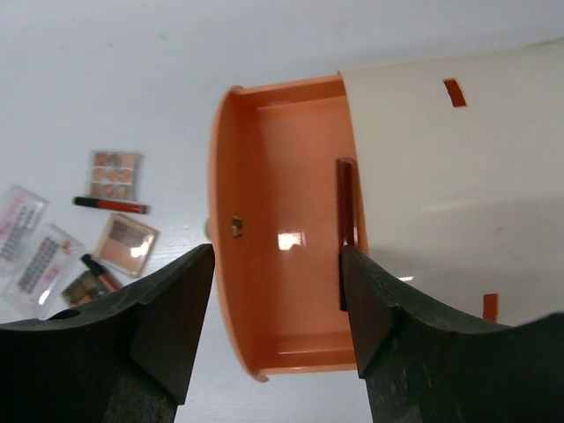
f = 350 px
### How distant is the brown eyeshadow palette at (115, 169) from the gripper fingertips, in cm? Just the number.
40.7

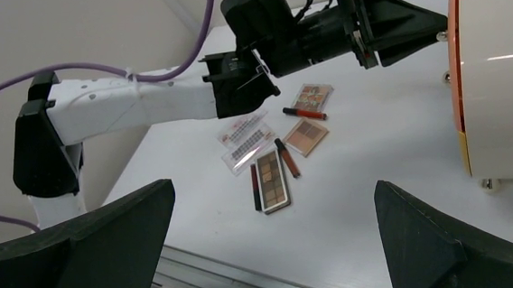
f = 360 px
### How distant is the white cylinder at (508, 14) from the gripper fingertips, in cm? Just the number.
28.1

